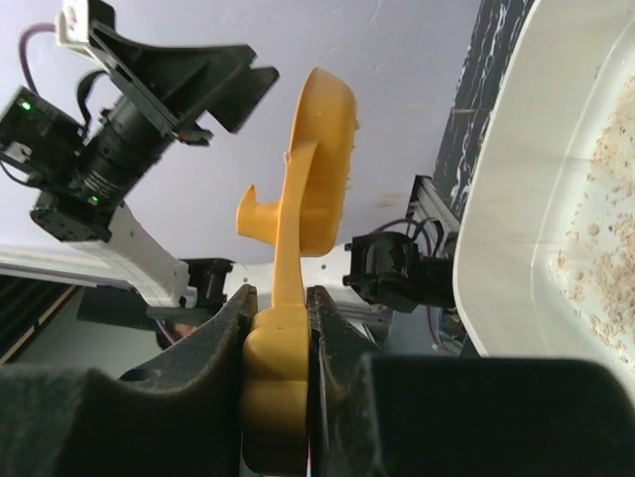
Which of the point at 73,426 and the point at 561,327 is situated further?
the point at 561,327

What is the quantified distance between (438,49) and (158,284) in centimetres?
57.4

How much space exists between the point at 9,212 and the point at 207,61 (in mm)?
733

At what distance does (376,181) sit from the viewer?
31.88 inches

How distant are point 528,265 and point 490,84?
29.2cm

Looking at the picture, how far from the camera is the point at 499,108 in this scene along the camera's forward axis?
356 millimetres

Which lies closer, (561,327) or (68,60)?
(561,327)

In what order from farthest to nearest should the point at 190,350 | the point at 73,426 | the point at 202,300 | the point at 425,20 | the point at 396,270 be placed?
the point at 425,20
the point at 202,300
the point at 396,270
the point at 190,350
the point at 73,426

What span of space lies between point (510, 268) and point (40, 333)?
395.3 cm

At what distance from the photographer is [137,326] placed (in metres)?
1.01

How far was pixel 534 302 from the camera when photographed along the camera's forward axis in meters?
0.37

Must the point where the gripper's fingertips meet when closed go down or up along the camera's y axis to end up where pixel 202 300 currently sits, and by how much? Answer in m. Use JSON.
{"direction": "down", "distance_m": 0.069}

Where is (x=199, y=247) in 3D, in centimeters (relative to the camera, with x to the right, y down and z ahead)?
(-23.9, 1.9, 86.5)

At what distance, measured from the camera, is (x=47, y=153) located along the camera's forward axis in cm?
35.9

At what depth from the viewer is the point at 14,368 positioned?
0.107 ft

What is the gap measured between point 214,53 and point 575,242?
0.32 m

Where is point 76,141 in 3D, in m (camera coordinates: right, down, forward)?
(-0.214, -0.086, 0.374)

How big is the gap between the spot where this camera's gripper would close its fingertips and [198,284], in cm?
49.9

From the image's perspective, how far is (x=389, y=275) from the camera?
0.48m

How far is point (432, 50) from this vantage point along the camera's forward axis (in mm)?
717

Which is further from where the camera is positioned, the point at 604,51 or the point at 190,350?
the point at 604,51

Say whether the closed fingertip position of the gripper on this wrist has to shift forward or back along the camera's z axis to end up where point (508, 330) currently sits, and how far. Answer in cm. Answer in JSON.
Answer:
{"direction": "forward", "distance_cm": 19.4}

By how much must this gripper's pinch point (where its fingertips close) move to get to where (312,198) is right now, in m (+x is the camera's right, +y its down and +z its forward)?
(0.010, -0.038, 0.052)

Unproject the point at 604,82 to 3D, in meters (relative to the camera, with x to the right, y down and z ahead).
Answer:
(0.220, -0.119, 0.335)

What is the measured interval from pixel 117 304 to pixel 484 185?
875mm

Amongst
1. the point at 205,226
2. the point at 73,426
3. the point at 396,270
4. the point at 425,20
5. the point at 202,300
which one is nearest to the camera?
the point at 73,426

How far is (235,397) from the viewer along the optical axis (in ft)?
0.33
